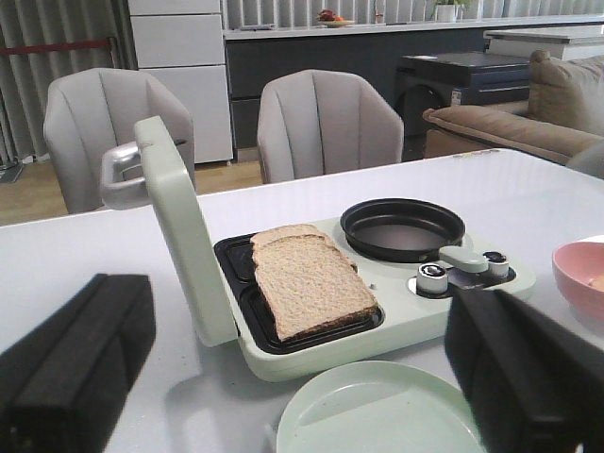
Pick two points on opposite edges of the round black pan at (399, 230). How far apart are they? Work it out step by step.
Real span ≈ 15.8 cm
Opposite edges: (343, 230), (464, 230)
Apparent span = 464 − 343 = 121 px
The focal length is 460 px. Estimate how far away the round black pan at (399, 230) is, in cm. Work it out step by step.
Distance from the camera = focal length × real span / apparent span = 460 × 15.8 / 121 = 60.1 cm
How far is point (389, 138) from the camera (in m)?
1.463
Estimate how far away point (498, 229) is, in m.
0.774
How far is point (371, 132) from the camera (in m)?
1.486
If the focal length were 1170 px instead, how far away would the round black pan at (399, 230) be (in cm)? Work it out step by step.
Distance from the camera = focal length × real span / apparent span = 1170 × 15.8 / 121 = 152.8 cm
